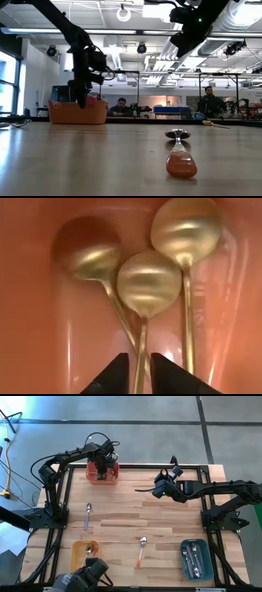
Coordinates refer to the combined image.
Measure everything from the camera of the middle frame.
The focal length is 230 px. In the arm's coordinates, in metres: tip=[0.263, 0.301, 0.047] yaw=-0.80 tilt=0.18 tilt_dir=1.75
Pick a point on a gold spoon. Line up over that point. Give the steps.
Gold spoon: pixel (148, 283)
Going straight down, the gripper lands at: (145, 337)
Error right in the image ≈ 0.002 m
Error up in the image ≈ 0.035 m
Image right, in the arm's axes = (cos(yaw), sin(yaw)) = (cos(-0.80), sin(-0.80)) = (0.697, -0.717)
Image up, in the arm's axes = (-sin(yaw), cos(yaw)) = (0.717, 0.697)
Move = error right * image right + error up * image up = 0.002 * (0.697, -0.717) + 0.035 * (0.717, 0.697) = (0.026, 0.023) m
Goal = tip + move = (0.263, 0.301) + (0.026, 0.023) = (0.289, 0.324) m
Length of the move = sqrt(0.026^2 + 0.023^2) = 0.035 m
Lined up before the move (within 0.02 m)? 0.035 >= 0.02, so no
